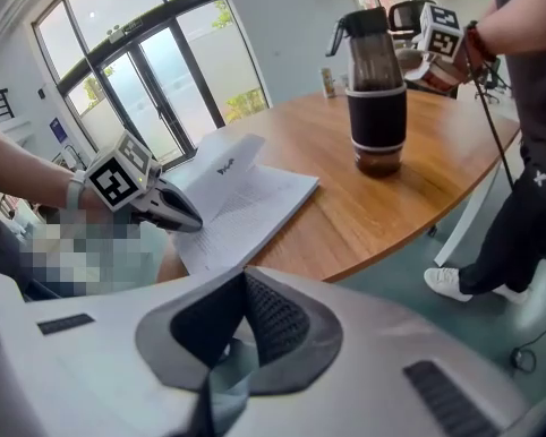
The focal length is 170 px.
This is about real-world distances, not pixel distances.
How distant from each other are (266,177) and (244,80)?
3.125 meters

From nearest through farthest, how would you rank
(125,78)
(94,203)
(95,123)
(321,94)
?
(94,203), (321,94), (125,78), (95,123)

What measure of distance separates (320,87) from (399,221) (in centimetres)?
333.7

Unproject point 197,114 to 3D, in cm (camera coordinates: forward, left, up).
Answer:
(253.9, 134.8, 187.1)

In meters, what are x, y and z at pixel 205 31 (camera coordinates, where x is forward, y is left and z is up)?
(1.613, 0.994, 3.023)

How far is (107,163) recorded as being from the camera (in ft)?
0.455

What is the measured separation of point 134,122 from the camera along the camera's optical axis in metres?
2.201

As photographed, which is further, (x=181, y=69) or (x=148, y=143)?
(x=148, y=143)

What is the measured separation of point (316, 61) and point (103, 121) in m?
4.166

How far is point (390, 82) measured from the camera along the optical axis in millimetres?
163

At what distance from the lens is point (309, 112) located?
0.631 meters

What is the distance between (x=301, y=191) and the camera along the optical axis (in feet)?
0.976

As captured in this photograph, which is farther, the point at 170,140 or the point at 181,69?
the point at 170,140

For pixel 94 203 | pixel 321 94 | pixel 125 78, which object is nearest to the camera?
pixel 94 203

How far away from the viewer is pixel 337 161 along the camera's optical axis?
0.349m

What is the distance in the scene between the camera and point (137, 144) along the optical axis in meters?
0.188

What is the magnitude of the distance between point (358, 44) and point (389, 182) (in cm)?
21.6

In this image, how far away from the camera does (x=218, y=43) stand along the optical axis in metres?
1.823

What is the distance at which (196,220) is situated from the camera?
0.926ft

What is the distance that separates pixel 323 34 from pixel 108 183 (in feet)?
12.021

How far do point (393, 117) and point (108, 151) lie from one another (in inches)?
15.21

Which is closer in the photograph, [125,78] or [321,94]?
[321,94]

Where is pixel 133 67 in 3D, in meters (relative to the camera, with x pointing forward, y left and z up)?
(1.566, 2.313, 2.483)
